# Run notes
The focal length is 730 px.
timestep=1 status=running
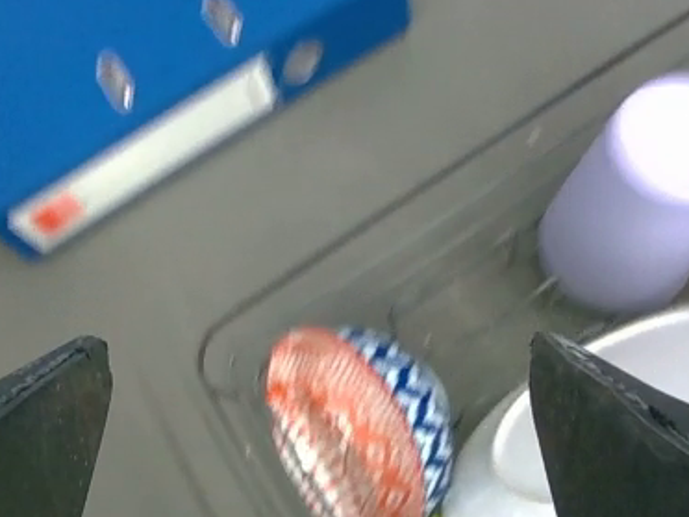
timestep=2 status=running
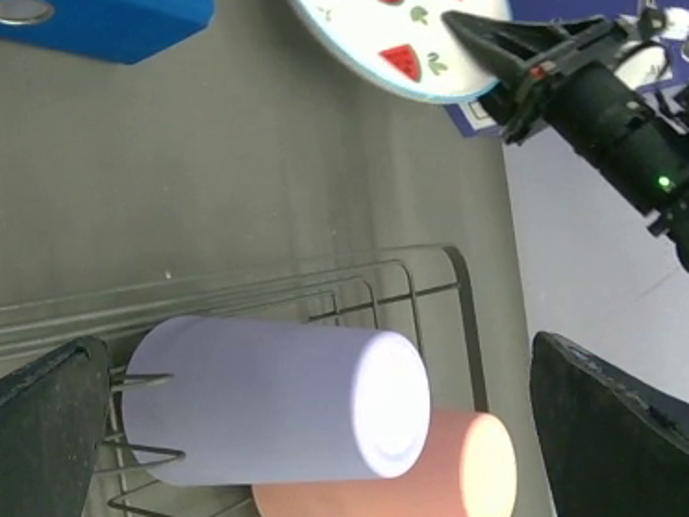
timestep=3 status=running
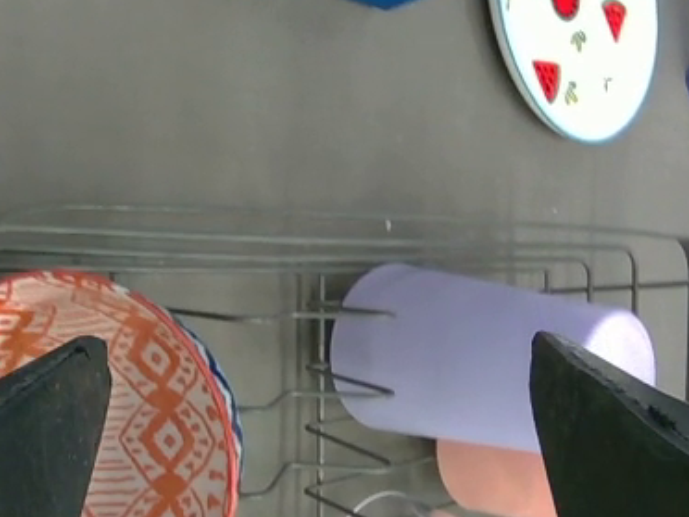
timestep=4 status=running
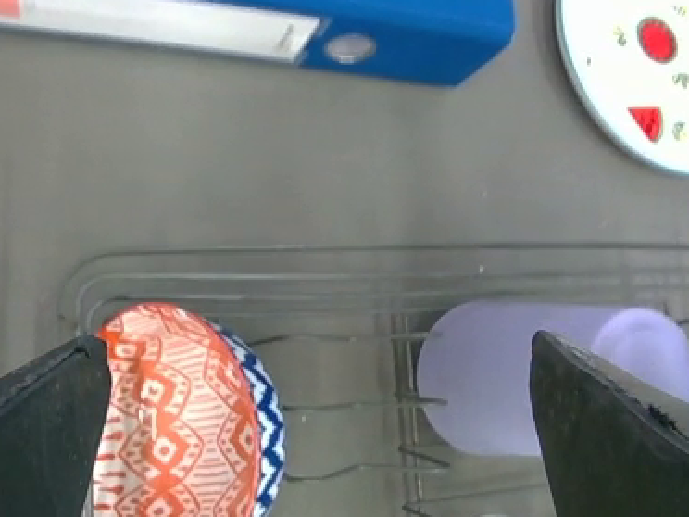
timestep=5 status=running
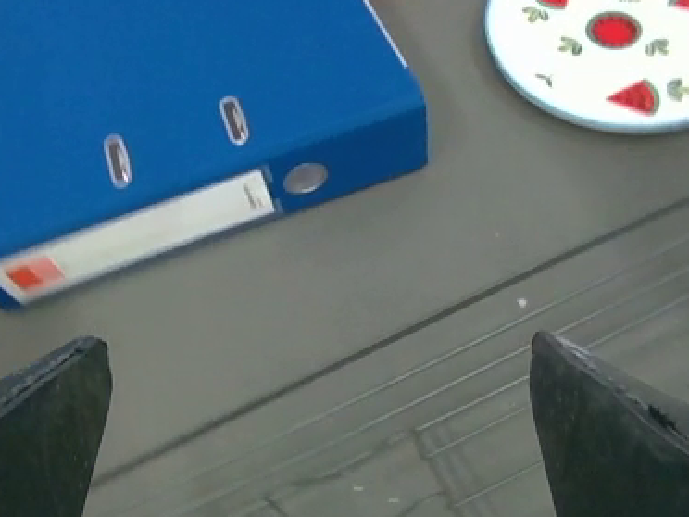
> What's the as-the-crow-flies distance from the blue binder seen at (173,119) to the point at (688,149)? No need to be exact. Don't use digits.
thirty-five centimetres
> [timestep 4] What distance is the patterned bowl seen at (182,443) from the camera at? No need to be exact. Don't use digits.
twenty-eight centimetres
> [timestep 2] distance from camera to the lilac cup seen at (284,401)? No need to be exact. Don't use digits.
thirty centimetres
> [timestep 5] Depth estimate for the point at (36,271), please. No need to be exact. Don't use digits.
forty-seven centimetres
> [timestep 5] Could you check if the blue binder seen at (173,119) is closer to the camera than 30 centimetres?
no
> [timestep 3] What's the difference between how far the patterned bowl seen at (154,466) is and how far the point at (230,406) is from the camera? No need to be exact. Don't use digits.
five centimetres
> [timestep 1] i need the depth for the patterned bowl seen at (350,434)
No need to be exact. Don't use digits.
thirty-four centimetres
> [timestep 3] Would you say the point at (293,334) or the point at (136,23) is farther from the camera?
the point at (293,334)
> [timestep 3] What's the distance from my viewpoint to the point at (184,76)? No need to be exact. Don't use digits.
thirty-three centimetres
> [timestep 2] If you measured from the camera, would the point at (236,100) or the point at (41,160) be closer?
the point at (41,160)
